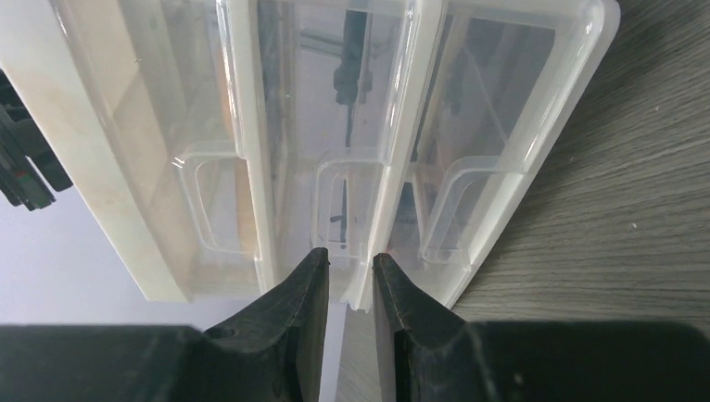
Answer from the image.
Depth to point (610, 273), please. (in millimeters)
175 mm
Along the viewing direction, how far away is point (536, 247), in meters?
0.226 m
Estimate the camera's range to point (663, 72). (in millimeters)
167 mm
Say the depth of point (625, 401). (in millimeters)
30 mm
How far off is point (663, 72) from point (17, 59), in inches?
9.4 in
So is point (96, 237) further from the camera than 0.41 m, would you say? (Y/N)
Y
